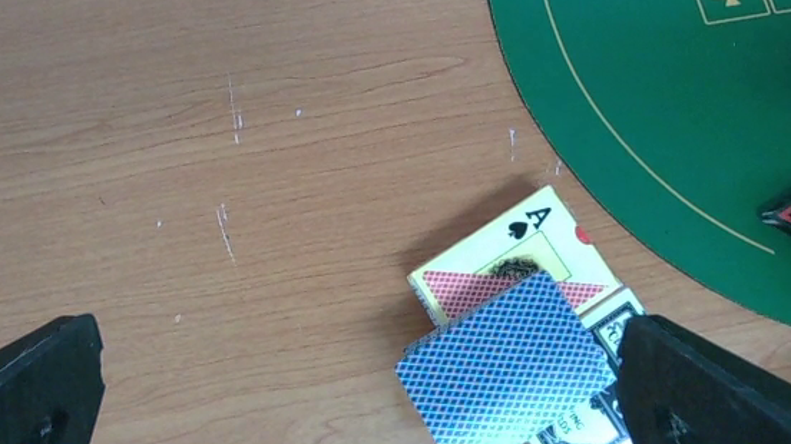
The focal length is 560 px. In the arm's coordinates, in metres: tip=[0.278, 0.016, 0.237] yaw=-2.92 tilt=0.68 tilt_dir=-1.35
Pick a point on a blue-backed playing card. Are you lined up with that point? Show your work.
Blue-backed playing card: pixel (490, 380)
Going straight down, the gripper lands at: (361, 308)
Error right in the picture ≈ 0.063 m
Error up in the picture ≈ -0.033 m
Picture right, in the arm's axes = (cos(yaw), sin(yaw)) = (cos(-2.92), sin(-2.92)) = (-0.976, -0.220)
Picture up, in the arm's axes = (-sin(yaw), cos(yaw)) = (0.220, -0.976)
Move = error right × picture right + error up × picture up = 0.063 × (-0.976, -0.220) + (-0.033) × (0.220, -0.976) = (-0.069, 0.018) m
Goal = tip + move = (0.278, 0.016) + (-0.069, 0.018) = (0.209, 0.034) m
Distance to move = √((-0.069)² + 0.018²) = 0.071 m
Lined up (within 0.02 m)? 0.071 ≥ 0.02, so no
